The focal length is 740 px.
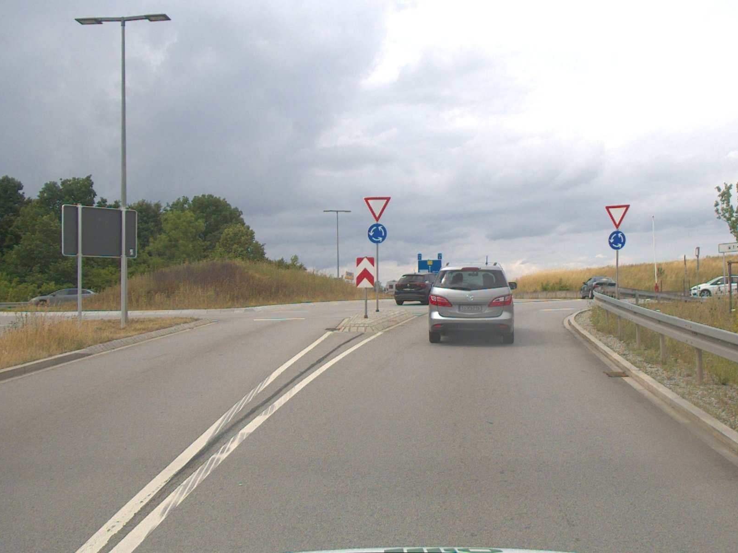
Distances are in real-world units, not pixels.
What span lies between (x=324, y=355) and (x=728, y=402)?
283 inches

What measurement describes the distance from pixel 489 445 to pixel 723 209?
61.8 feet

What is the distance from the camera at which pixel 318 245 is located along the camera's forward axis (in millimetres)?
19578

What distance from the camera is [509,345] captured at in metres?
14.6

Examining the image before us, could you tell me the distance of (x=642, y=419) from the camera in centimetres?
769

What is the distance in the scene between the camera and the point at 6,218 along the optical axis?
7884 centimetres

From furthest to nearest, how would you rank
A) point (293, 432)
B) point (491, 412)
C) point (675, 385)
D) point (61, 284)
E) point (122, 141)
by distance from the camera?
point (61, 284) > point (122, 141) > point (675, 385) > point (491, 412) > point (293, 432)

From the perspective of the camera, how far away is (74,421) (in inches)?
301

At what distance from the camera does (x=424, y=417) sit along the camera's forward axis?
309 inches

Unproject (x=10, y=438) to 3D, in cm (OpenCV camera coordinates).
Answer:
(-332, 143, 707)

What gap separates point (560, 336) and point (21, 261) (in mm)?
60189

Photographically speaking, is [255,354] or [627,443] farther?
[255,354]

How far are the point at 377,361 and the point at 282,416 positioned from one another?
15.6 ft

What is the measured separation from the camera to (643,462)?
602 cm

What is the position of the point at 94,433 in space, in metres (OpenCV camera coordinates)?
(-2.58, 1.41, 7.17)

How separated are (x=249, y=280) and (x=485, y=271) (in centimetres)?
3005

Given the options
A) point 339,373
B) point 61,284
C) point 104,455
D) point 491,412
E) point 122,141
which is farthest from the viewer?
point 61,284

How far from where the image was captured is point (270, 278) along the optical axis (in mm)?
44611

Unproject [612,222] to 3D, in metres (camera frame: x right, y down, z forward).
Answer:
(7.69, -1.64, 23.18)

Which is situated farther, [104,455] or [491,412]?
[491,412]

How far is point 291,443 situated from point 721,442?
154 inches

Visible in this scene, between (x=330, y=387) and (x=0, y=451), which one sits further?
(x=330, y=387)

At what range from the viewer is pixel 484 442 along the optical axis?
22.1 ft
